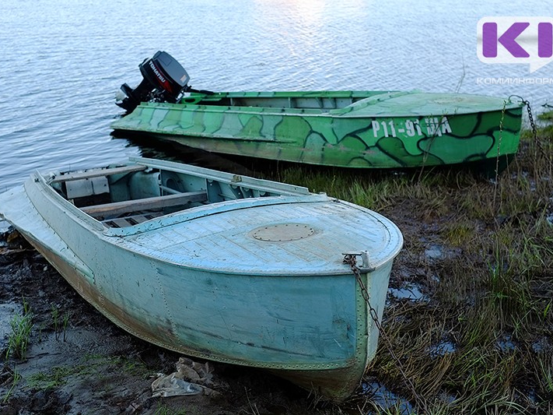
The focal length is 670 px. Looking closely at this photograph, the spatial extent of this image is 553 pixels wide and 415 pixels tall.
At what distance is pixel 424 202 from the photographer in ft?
25.9

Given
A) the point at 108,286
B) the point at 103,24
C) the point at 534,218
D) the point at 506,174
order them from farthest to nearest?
1. the point at 103,24
2. the point at 506,174
3. the point at 534,218
4. the point at 108,286

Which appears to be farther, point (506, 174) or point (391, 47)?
point (391, 47)

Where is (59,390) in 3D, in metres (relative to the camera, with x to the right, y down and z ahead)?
(-1.54, 1.30, 4.72)

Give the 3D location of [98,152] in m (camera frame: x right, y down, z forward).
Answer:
(-3.37, -1.03, 12.55)

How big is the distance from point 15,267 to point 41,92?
32.5ft

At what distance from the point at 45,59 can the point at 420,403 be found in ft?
57.1

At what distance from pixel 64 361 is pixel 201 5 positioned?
29.2m

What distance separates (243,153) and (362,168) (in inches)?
88.5

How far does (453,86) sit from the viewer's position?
50.9 feet

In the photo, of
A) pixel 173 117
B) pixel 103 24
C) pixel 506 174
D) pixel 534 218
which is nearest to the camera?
pixel 534 218

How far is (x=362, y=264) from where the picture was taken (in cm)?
398

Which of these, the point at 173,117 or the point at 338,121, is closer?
the point at 338,121

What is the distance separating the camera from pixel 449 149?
8.53 m

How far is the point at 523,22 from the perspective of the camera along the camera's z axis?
21.0 metres

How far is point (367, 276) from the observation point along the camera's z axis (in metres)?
3.95

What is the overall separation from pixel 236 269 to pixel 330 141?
5.22 m

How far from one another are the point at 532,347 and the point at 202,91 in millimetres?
9342

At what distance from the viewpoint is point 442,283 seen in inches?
230

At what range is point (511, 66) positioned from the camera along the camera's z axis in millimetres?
18086

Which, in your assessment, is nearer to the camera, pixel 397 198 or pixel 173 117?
pixel 397 198

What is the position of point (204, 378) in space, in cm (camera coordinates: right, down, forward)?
(-51, 120, 467)

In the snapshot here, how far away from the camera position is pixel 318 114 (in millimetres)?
9178
